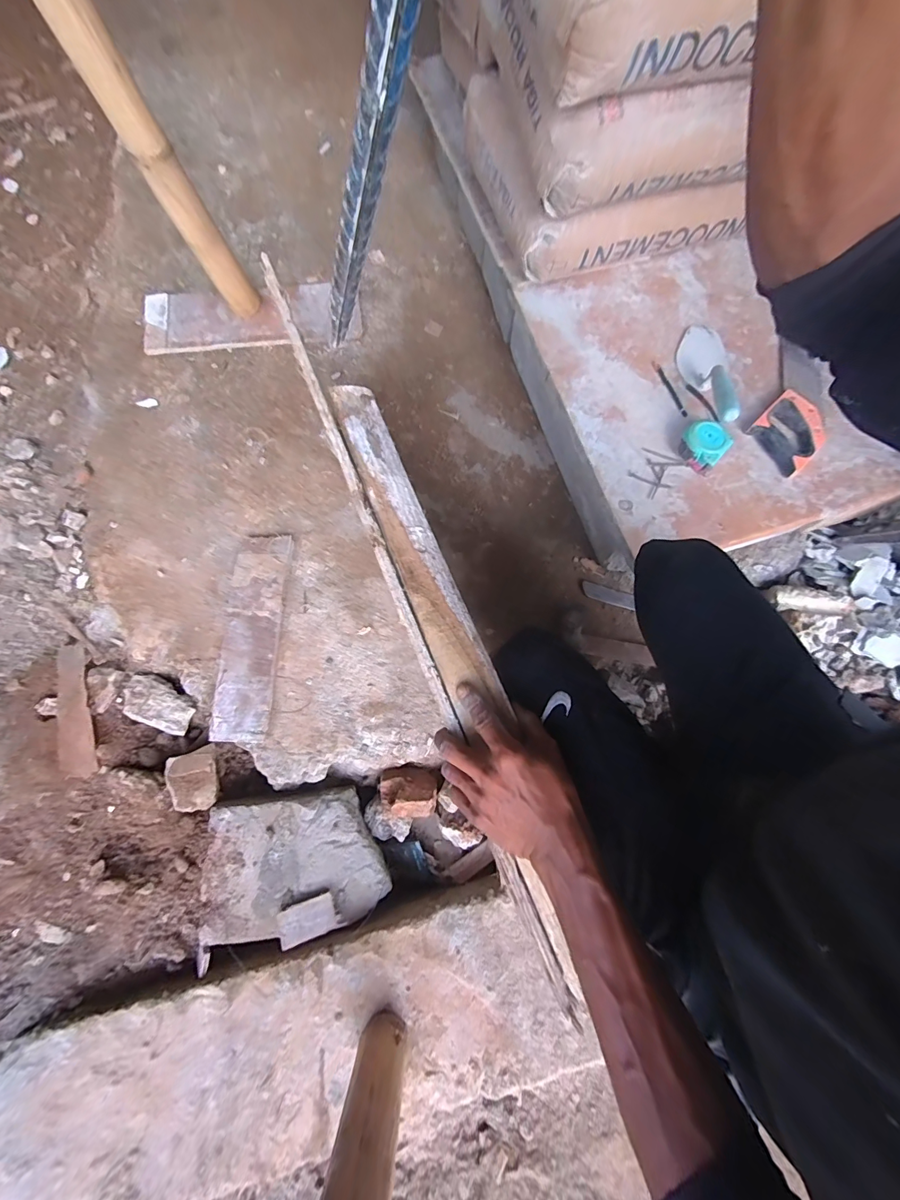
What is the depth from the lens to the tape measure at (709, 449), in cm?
71.7
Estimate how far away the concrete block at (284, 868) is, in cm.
69.4
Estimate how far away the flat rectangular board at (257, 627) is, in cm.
76.8
